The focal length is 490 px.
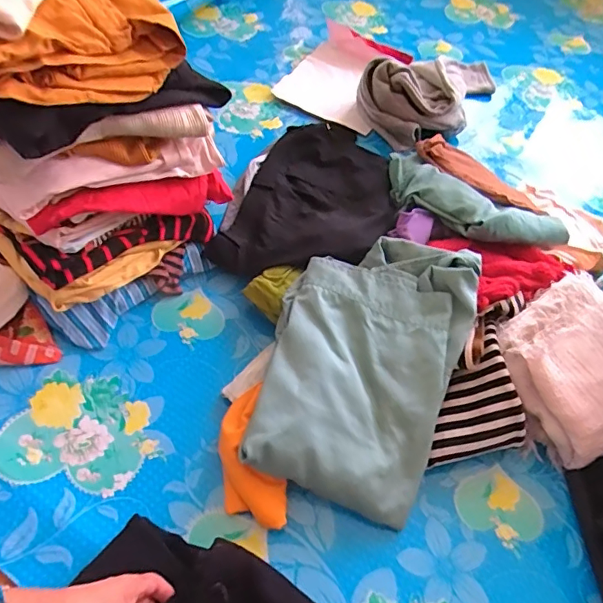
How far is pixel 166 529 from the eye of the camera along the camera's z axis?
1.969 ft

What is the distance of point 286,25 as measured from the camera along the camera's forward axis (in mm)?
1250

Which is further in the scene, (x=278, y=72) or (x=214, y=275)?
(x=278, y=72)

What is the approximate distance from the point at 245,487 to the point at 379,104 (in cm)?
75.8

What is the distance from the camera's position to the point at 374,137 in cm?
102.0

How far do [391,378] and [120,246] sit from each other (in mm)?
435

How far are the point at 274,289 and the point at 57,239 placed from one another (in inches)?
11.88

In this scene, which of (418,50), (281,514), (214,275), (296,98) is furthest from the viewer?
(418,50)

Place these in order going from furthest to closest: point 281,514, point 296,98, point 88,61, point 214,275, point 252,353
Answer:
point 296,98
point 214,275
point 252,353
point 281,514
point 88,61

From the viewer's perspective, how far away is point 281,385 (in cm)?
61.5

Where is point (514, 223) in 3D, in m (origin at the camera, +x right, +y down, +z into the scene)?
(0.316, -0.115, 0.728)

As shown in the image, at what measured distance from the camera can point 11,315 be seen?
2.261 feet

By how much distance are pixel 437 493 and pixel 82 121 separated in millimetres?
622

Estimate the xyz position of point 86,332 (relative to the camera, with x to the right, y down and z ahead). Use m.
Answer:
(-0.320, 0.047, 0.732)

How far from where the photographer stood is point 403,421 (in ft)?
2.05

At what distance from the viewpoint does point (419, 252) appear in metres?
0.71

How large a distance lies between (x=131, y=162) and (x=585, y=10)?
4.533 ft

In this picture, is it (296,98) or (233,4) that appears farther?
(233,4)

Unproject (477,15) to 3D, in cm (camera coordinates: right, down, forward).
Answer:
(47.0, -76.3, 131.1)

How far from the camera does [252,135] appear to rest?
1.02 m

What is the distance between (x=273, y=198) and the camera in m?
0.91

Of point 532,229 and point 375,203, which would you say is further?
point 375,203

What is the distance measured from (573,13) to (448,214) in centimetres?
102.8
